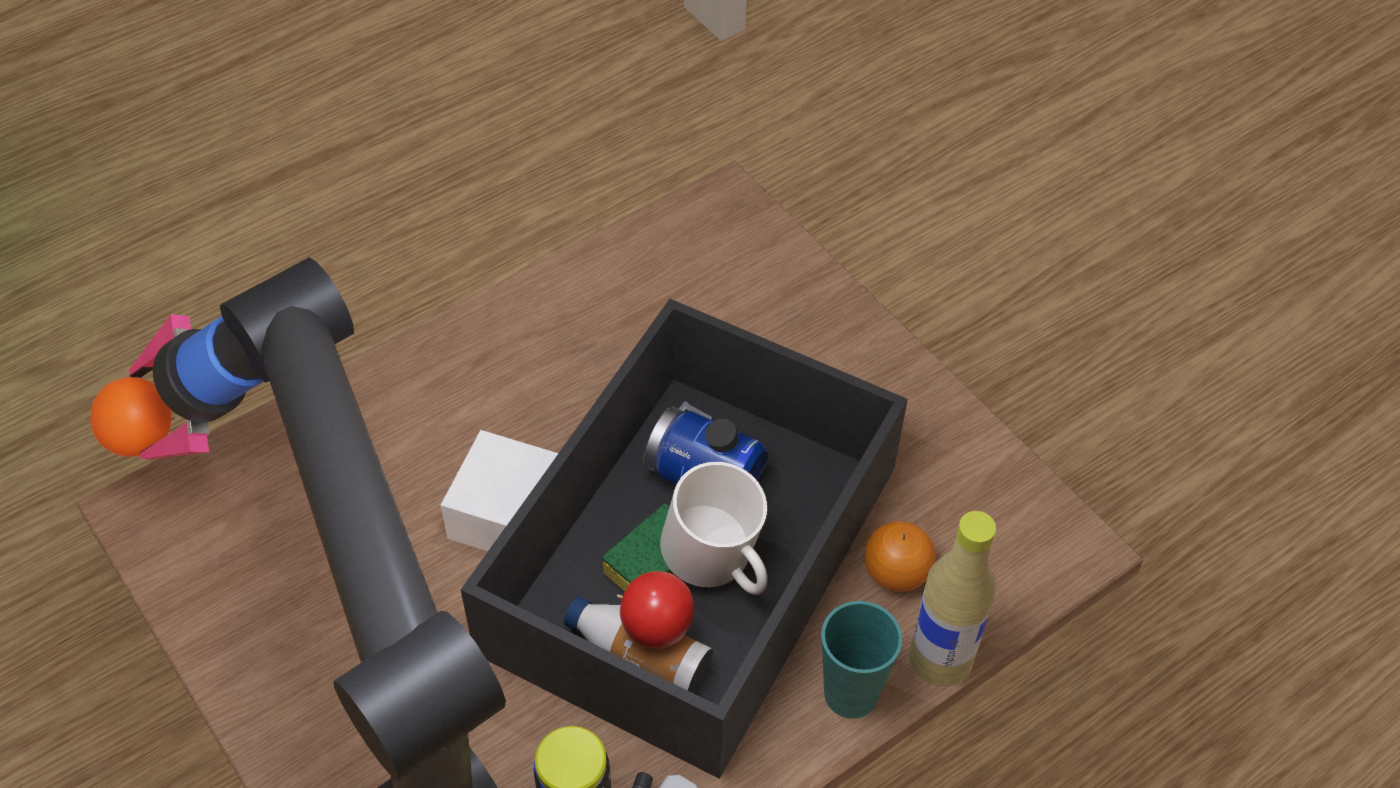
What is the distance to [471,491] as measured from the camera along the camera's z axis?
1.565 meters

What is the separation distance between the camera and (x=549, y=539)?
1.566 m

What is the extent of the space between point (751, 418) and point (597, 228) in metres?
1.335

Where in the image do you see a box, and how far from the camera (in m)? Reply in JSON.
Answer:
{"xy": [491, 488], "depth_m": 1.567}

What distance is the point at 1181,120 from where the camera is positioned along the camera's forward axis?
3.152 metres

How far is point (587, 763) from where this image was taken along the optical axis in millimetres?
1347

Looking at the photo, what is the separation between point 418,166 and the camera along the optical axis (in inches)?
120.20

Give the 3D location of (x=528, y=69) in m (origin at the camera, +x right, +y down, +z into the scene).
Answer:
(-0.337, -0.637, 3.215)

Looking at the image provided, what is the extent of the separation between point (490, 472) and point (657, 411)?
0.676 ft

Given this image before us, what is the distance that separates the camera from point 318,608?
5.110 feet

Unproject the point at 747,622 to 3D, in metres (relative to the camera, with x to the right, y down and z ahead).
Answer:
(0.045, 0.217, 1.551)

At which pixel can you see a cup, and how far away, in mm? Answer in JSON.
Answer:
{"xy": [858, 647], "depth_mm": 1491}

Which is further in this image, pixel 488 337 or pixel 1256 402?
pixel 1256 402

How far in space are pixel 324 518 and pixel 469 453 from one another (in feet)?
1.385

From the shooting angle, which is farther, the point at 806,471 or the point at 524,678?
the point at 806,471

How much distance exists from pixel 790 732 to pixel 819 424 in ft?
1.062

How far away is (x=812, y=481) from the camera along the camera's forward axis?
1.648m

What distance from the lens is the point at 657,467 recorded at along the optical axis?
1608mm

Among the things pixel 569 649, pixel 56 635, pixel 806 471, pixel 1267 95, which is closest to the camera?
pixel 569 649
